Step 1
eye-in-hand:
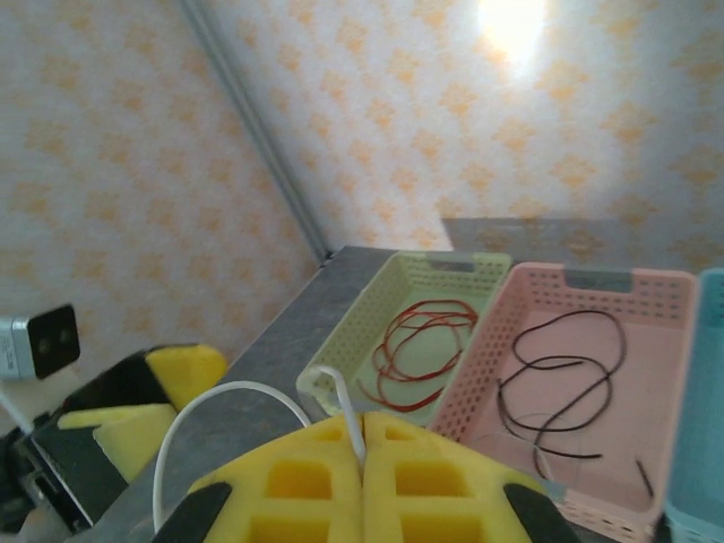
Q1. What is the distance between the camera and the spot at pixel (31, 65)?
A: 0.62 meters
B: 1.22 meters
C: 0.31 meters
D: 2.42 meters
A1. A

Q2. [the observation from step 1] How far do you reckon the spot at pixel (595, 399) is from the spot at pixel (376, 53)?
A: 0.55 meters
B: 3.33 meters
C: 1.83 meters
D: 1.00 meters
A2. A

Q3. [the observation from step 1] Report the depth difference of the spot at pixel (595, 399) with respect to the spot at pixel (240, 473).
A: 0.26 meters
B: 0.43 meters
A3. B

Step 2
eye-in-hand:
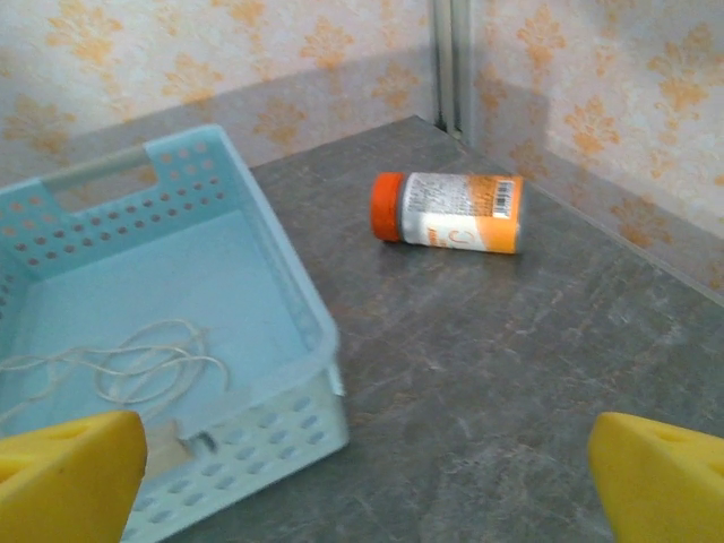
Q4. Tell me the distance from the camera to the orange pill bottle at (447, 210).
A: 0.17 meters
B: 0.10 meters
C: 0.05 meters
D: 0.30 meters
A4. D

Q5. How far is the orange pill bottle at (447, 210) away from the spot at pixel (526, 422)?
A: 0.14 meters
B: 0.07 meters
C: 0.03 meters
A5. A

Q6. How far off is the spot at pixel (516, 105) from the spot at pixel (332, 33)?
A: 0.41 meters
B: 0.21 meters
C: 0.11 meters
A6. B

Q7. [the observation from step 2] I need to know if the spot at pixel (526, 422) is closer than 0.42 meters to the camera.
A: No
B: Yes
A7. B

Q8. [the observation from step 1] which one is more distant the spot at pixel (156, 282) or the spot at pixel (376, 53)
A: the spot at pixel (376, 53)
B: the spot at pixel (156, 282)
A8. B

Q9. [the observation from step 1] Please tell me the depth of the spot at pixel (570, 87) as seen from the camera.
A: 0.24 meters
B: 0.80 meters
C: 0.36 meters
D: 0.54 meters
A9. D

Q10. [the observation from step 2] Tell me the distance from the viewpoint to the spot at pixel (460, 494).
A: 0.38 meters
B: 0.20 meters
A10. B

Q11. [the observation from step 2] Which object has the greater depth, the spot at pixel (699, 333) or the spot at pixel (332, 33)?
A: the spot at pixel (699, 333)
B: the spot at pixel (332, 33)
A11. B

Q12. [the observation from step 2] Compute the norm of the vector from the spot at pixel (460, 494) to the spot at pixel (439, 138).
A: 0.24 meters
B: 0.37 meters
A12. B

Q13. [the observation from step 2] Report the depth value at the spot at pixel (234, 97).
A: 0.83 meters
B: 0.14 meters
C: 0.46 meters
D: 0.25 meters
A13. C

